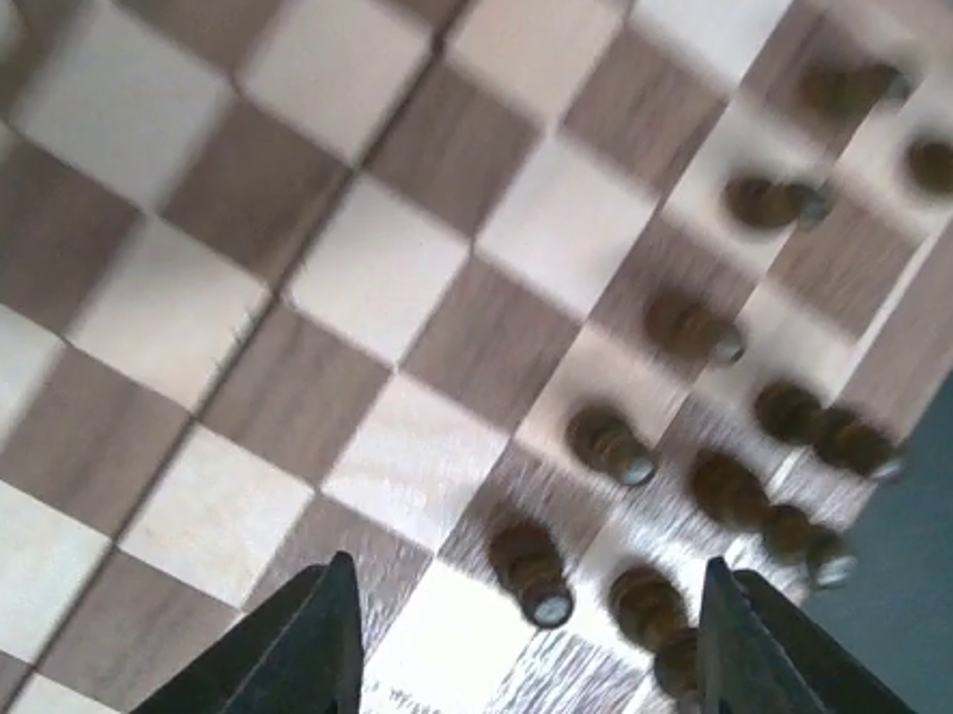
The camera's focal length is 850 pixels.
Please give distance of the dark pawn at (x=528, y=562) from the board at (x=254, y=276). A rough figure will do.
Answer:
3 in.
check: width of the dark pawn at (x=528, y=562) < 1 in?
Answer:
Yes.
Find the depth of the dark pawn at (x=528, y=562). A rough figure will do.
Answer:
7 in.
